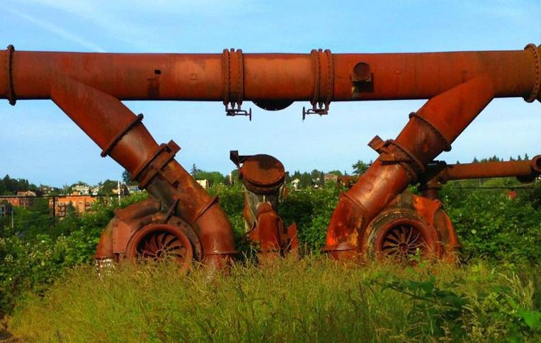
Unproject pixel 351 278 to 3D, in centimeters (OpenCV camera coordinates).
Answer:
(92, 122, 727)

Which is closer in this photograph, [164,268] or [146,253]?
[164,268]

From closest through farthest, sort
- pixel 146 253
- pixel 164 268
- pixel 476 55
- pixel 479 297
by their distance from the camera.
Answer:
pixel 479 297
pixel 164 268
pixel 146 253
pixel 476 55

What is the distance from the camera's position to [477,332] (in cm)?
452

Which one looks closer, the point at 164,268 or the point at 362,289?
the point at 362,289

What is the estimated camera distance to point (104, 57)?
10219 mm

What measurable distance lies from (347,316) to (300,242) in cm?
844

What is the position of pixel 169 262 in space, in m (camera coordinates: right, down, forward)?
(-1.24, 1.12, 7.87)

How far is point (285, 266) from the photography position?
7.03m

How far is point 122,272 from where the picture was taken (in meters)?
7.88

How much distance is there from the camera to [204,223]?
9.37m

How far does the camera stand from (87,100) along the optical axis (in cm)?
982

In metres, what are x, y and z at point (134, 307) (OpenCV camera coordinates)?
(-1.42, 1.41, 6.65)

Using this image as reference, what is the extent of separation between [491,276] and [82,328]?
436 cm

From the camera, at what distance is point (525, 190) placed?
16078mm

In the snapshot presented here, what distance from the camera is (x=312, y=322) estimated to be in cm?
530

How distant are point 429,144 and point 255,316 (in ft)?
18.0

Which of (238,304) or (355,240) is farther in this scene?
(355,240)

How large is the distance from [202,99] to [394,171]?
3337 mm

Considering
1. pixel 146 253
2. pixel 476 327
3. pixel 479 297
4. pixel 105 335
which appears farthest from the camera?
pixel 146 253

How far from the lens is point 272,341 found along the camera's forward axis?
506 centimetres

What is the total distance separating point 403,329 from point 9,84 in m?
7.54

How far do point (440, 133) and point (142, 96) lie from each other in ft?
15.7
